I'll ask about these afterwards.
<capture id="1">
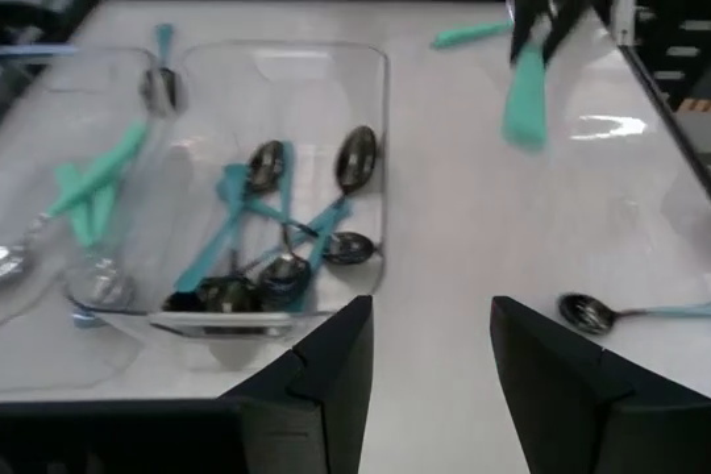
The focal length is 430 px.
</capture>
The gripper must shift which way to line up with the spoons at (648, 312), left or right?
Right.

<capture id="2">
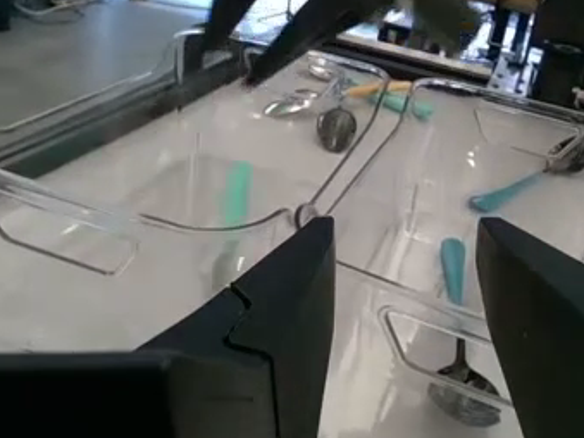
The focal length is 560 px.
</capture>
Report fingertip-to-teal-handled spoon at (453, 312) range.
Roughly 8.5 cm.

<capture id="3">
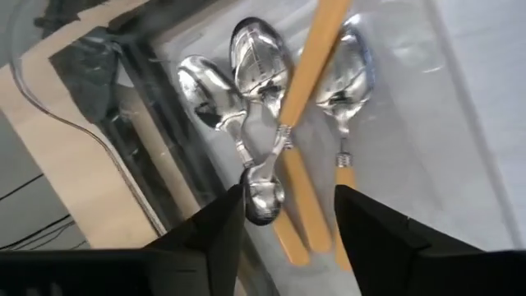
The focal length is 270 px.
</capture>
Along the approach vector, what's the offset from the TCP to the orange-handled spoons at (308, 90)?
Roughly 6.8 cm.

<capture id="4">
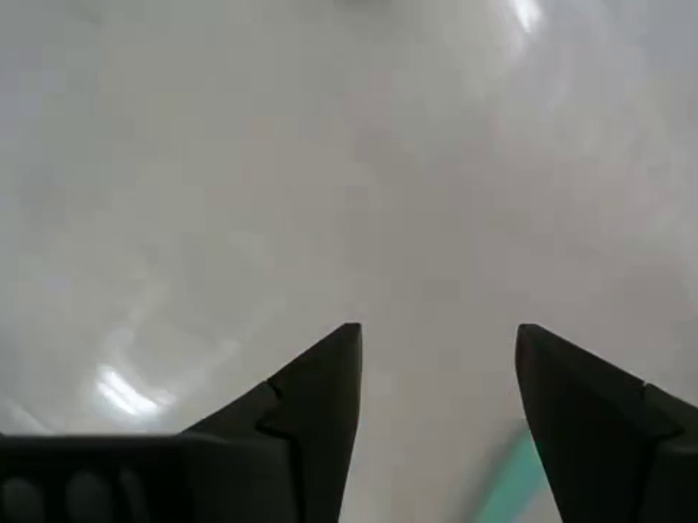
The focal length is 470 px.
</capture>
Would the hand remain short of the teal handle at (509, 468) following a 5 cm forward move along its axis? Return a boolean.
True

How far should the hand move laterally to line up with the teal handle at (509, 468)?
Right: 4.9 cm.

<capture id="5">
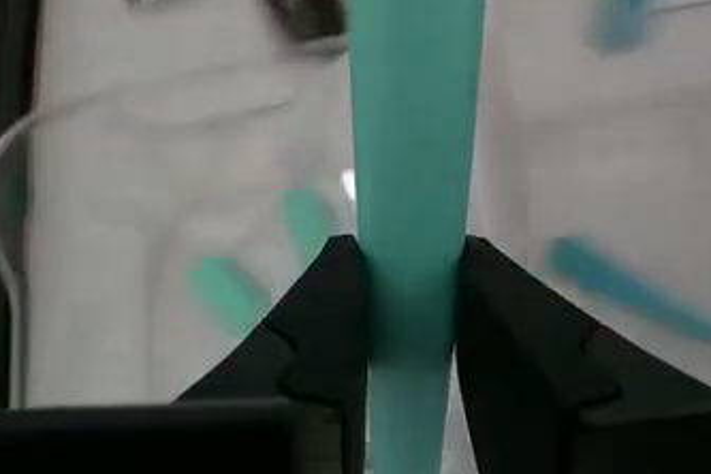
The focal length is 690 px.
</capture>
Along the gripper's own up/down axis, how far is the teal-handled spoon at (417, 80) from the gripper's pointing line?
Up: 3.6 cm.

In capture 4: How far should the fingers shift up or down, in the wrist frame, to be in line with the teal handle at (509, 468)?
Down: 13.1 cm.

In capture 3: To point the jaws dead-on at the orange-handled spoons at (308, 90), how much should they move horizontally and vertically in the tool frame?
Right: 1.6 cm; up: 3.4 cm.

